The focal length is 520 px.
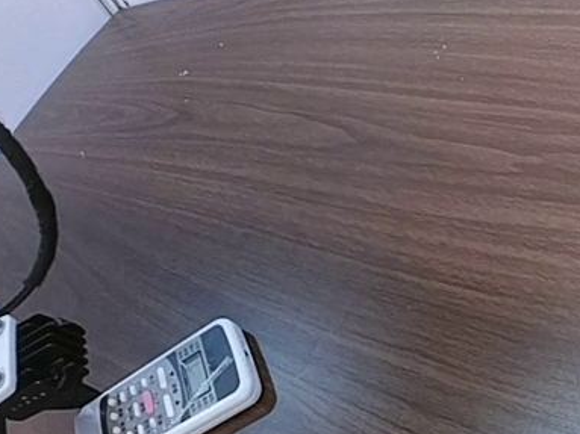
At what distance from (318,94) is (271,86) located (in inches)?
2.19

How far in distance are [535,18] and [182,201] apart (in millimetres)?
304

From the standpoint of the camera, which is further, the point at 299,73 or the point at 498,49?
the point at 299,73

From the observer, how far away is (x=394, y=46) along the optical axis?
0.390 meters

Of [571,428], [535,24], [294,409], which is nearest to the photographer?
[571,428]

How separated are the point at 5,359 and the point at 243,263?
16.7 centimetres

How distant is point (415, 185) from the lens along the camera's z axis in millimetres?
297

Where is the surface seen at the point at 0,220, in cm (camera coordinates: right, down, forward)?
(-35.2, -0.2, 55.9)

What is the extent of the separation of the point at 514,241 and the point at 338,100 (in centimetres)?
18.2

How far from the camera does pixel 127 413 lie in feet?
0.914

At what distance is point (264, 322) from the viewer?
0.292m

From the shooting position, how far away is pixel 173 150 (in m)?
0.443

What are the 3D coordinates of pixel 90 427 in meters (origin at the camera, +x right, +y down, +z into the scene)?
(-0.129, 0.127, 0.287)

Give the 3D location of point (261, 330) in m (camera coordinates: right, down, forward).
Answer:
(-0.017, 0.064, 0.289)

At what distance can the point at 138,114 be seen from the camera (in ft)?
1.707

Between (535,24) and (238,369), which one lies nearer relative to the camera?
(238,369)

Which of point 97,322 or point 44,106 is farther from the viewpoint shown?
point 44,106

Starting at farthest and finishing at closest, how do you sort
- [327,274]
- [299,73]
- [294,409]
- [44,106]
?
1. [44,106]
2. [299,73]
3. [327,274]
4. [294,409]

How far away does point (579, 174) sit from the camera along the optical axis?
249 mm

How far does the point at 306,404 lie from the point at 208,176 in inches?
8.13

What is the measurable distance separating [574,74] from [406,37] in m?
0.144

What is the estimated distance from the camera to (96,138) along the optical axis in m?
0.539

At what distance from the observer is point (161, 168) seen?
1.430 ft
